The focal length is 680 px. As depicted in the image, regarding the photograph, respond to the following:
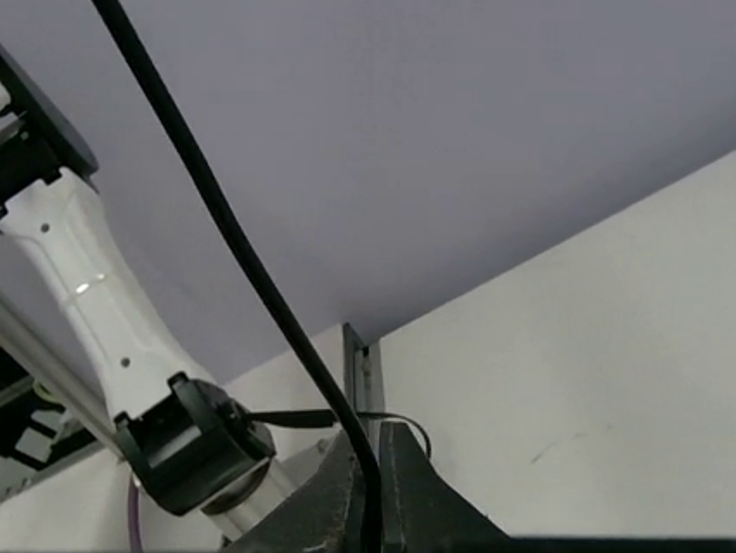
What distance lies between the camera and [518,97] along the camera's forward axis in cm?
66.0

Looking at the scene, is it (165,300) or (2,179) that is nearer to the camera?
(2,179)

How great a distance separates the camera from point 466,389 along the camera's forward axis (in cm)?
57.3

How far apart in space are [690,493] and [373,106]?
17.39 inches

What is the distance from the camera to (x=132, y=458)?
1.424 feet

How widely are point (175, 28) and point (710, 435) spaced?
54.6cm

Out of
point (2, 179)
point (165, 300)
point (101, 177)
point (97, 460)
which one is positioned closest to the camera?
point (2, 179)

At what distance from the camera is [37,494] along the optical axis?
2.846 ft

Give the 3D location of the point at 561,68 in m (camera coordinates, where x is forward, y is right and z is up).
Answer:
(0.649, 0.182, 0.194)

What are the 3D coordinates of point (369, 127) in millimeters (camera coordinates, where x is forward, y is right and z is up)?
(672, 2, 143)

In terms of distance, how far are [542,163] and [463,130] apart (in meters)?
0.089

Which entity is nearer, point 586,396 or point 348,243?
point 586,396

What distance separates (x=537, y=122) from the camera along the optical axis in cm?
67.1

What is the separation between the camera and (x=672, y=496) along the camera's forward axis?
38.5 cm

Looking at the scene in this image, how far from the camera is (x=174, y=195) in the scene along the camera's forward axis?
69.5 cm

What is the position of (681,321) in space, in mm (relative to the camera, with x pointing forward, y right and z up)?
(498, 233, -34)

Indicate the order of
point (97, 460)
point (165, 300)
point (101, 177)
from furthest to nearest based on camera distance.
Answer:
point (97, 460), point (165, 300), point (101, 177)

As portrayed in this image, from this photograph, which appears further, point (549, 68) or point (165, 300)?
point (165, 300)

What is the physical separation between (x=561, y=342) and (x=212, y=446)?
292 millimetres

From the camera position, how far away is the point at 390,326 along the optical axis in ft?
2.534

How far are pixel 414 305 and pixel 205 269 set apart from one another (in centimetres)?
23.1

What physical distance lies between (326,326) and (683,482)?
17.86 inches

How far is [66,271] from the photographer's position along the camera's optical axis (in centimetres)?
48.4
